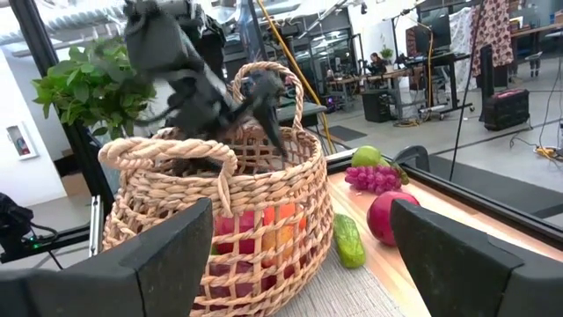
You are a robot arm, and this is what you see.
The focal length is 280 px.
the red apple at pixel <380, 208> vert. offset from the gripper's centerline, wrist cam = Down 158 mm
Vertical direction from the gripper's centerline to the small cucumber at pixel <347, 233> in wrist view = Down
jaw tips to the red apple at pixel <380, 208> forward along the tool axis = 272 mm
the small cucumber at pixel <347, 233> sideways correction = Right 86 mm
camera-to-small cucumber at pixel <347, 233> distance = 415 mm
the red apple at pixel <380, 208> L/R of the jaws = Right
